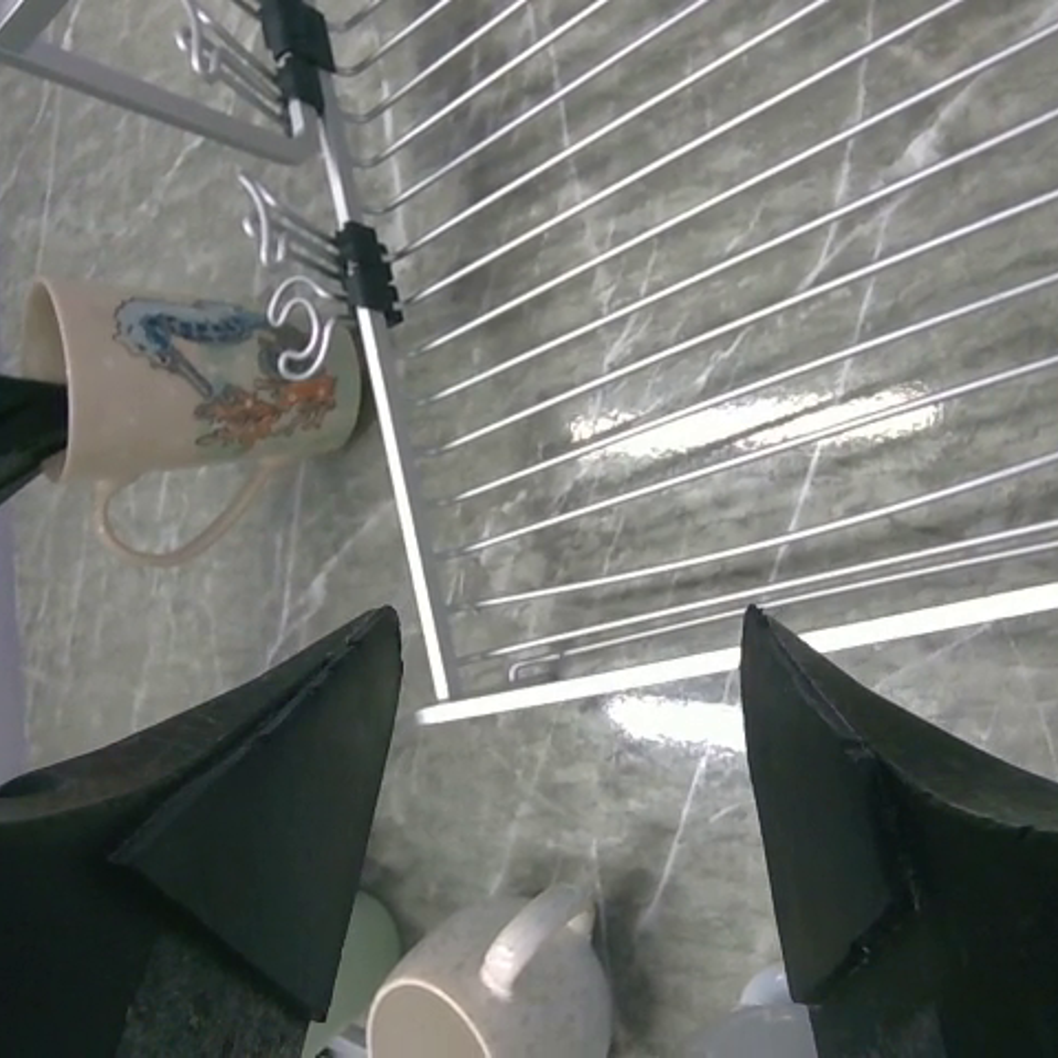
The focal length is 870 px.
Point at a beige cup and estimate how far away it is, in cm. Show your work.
Position in the image: (503, 1003)
Edges: (391, 970), (605, 970)
Span in pixels = 605 - 391 = 214 px
Actual span ≈ 9.3 cm
Distance from the camera = focal length × actual span / span in pixels = 870 × 9.3 / 214 = 37.8 cm
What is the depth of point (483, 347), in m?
0.431
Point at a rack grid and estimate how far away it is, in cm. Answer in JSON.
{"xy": [757, 333], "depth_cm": 35.2}
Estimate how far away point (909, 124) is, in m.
0.315
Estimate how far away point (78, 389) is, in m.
0.364
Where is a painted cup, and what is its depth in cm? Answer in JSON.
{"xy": [206, 375], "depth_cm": 41.1}
